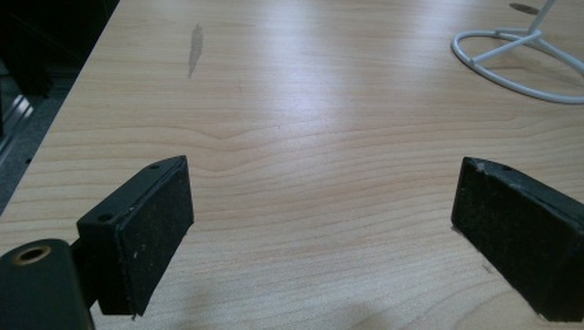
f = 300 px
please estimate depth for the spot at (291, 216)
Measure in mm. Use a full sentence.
Looking through the camera, the spot at (291, 216) is about 142mm away.

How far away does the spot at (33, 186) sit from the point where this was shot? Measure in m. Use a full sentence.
The spot at (33, 186) lies at roughly 0.136m from the camera.

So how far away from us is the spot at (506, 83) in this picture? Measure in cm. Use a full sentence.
The spot at (506, 83) has a depth from the camera of 25.7cm.

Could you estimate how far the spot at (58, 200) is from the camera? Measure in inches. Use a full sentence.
The spot at (58, 200) has a depth from the camera of 5.2in.

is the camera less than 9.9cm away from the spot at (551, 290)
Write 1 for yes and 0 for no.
1

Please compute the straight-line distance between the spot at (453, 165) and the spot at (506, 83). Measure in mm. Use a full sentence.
The Euclidean distance from the spot at (453, 165) to the spot at (506, 83) measures 137mm.

